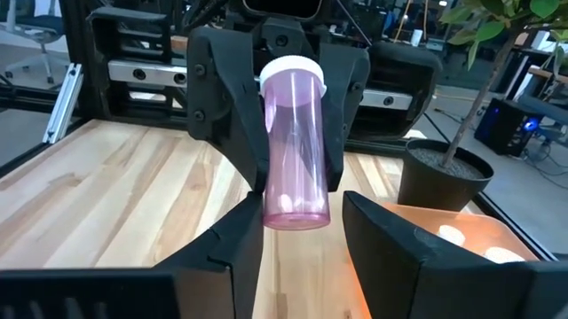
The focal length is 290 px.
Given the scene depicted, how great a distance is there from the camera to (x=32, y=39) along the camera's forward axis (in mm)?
2925

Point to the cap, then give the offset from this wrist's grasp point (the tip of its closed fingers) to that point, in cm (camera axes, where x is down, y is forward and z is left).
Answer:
[293,64], offset (-5.5, 0.5, 0.6)

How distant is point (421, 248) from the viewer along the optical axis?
6.4cm

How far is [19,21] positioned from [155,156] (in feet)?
12.18

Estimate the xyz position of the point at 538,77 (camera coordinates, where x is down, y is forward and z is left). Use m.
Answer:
(-0.840, 3.023, -2.709)

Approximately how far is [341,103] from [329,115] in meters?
0.01

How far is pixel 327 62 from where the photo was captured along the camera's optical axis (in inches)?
5.46

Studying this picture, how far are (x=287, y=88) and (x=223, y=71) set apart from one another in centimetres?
3.5

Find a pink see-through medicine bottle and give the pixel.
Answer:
[295, 151]

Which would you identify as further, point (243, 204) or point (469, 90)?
point (469, 90)

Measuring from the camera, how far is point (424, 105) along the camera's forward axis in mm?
175

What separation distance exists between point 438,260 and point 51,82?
3.74 meters

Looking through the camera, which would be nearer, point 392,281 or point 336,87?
point 392,281

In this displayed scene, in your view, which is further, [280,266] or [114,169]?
[114,169]

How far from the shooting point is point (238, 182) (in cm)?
45.6

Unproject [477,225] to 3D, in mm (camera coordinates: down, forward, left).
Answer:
(82, 342, -233)

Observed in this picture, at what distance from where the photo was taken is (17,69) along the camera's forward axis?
9.732 feet

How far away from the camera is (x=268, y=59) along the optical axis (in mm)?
159

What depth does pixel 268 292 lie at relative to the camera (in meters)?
0.29
